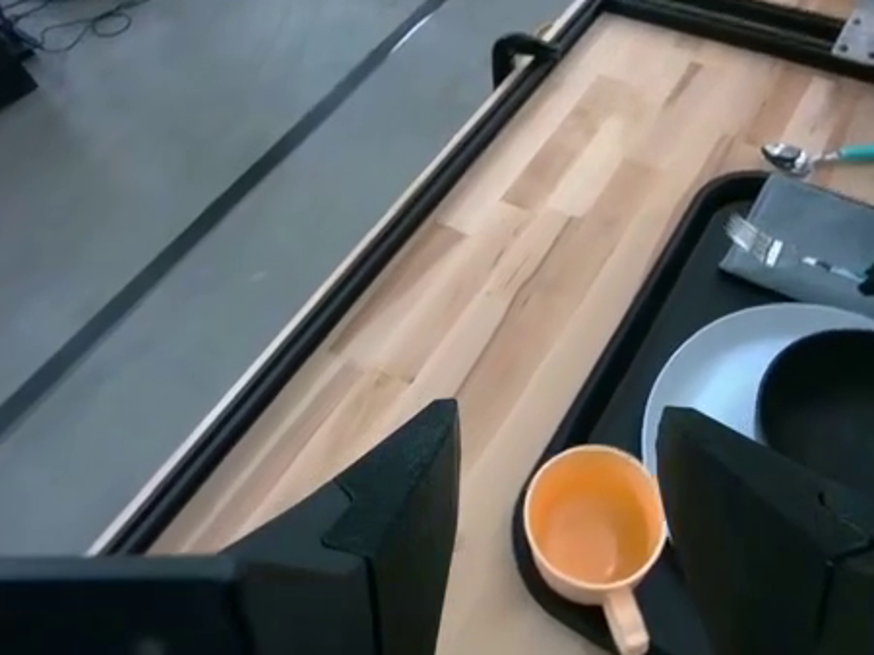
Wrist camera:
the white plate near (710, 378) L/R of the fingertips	right
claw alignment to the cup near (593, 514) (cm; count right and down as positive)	5, 23
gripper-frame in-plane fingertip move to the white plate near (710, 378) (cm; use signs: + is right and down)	16, 17
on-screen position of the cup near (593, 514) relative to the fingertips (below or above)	below
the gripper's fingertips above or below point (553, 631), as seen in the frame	above
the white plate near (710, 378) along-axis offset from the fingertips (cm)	37
